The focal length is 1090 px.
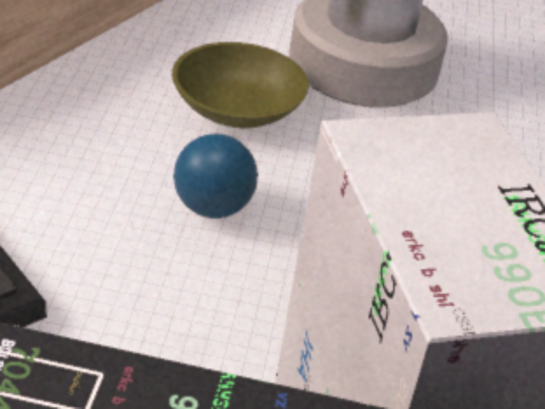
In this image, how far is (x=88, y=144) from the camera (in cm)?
59.4

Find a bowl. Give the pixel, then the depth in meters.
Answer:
(240, 83), 0.651 meters

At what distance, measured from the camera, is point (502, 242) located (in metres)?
0.32

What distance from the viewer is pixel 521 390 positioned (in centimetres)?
30.6

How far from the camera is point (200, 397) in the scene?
25.1 centimetres

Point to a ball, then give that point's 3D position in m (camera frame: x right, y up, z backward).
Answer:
[215,175], at (-0.028, 0.014, -0.529)

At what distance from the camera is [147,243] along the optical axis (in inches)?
21.14

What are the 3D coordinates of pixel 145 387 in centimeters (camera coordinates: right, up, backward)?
(-2.9, -4.2, -25.1)

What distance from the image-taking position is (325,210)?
0.36 m

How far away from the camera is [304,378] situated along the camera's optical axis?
0.39 m

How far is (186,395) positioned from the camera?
0.25m

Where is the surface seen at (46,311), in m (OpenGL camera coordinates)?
(-0.101, -0.048, -0.485)
